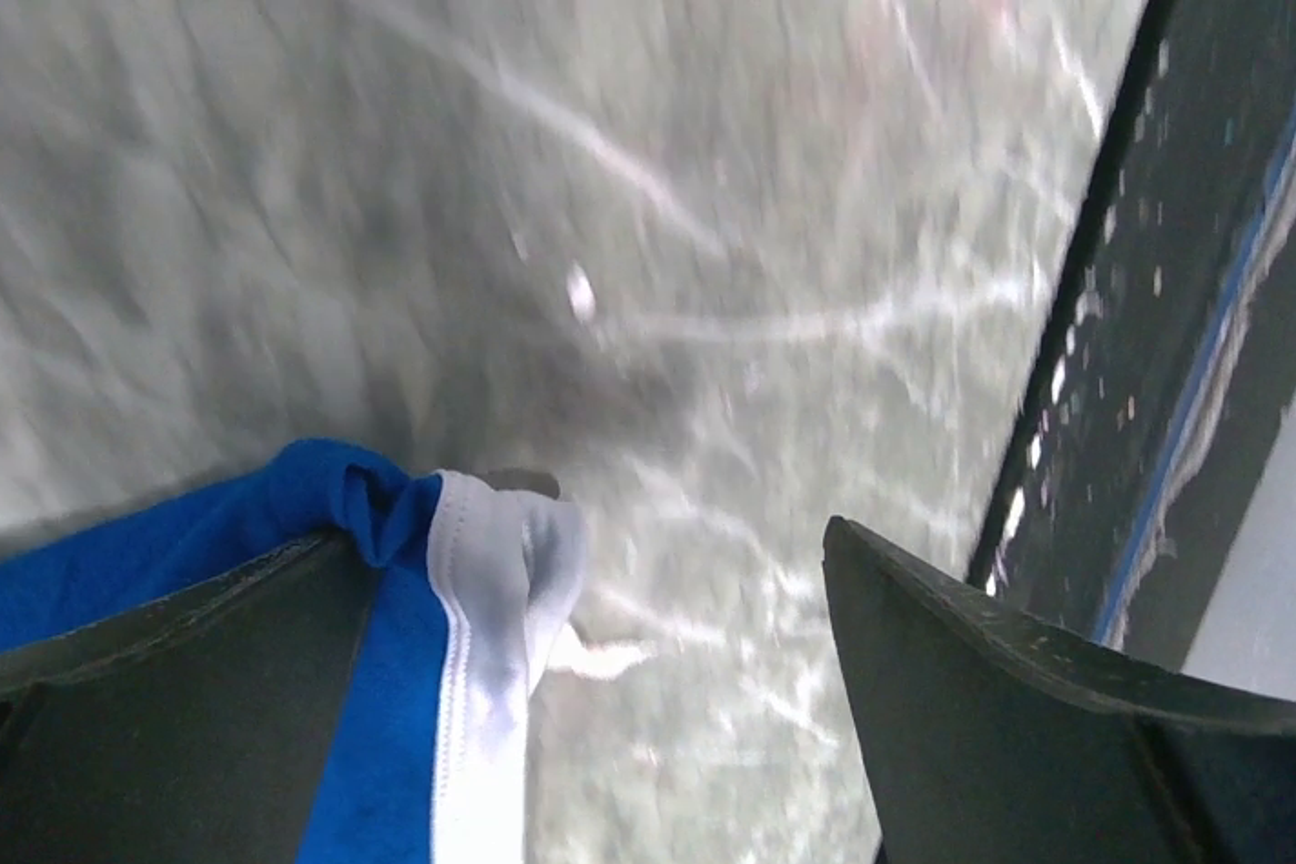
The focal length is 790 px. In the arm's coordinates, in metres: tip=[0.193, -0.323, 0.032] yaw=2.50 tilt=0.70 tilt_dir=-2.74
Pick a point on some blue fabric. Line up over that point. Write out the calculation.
Blue fabric: pixel (326, 486)
Going straight down, the gripper lands at: (565, 500)
Error right in the image ~ -0.047 m
Error up in the image ~ 0.013 m
Image right, in the arm's axes = (cos(yaw), sin(yaw)) = (cos(2.50), sin(2.50)) = (-0.801, 0.598)
Image up, in the arm's axes = (-sin(yaw), cos(yaw)) = (-0.598, -0.801)
Move = error right * image right + error up * image up = -0.047 * (-0.801, 0.598) + 0.013 * (-0.598, -0.801) = (0.030, -0.039) m
Target = tip + move = (0.193, -0.323) + (0.030, -0.039) = (0.223, -0.362) m
Length of the move = sqrt(0.030**2 + (-0.039)**2) = 0.049 m
Already lined up (within 0.02 m)? 0.049 >= 0.02, so no
